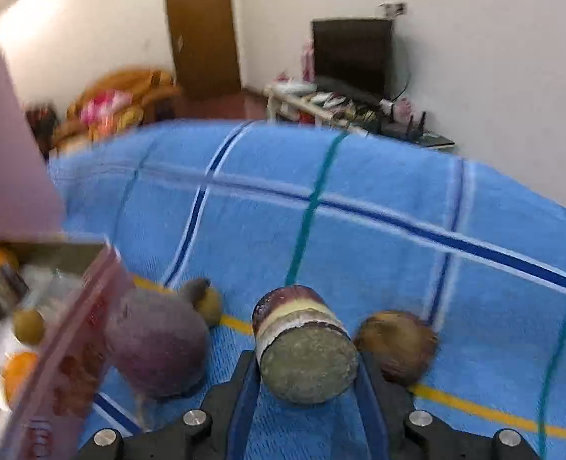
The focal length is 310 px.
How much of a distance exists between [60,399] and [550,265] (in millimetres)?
261

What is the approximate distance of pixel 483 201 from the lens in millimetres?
142

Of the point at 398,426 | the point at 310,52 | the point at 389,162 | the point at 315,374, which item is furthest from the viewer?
the point at 310,52

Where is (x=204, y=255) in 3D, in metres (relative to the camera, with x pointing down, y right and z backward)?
(0.015, -0.050, -0.191)

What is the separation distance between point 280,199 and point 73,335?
138mm

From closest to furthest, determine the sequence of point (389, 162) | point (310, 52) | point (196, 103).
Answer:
point (389, 162), point (310, 52), point (196, 103)

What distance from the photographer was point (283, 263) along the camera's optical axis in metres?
0.172

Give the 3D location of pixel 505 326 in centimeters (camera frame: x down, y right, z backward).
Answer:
(4.5, 11.2, -12.0)

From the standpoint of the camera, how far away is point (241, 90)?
4148mm

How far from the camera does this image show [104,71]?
124.30 inches

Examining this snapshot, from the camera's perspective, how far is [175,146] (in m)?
0.236

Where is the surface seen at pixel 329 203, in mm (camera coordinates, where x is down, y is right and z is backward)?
(-15, 26, -172)

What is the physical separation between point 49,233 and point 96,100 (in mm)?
3417

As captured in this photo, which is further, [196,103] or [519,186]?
[196,103]

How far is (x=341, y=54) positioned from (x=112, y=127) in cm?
155.8

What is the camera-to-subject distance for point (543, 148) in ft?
2.636

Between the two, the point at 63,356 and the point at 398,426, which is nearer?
the point at 398,426

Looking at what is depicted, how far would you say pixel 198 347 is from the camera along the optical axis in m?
0.122

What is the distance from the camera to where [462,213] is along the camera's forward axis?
0.473 ft

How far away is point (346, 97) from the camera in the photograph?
169.1 centimetres

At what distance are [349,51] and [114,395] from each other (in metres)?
1.859

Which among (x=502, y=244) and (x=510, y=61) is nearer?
(x=502, y=244)

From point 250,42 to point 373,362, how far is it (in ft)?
13.543
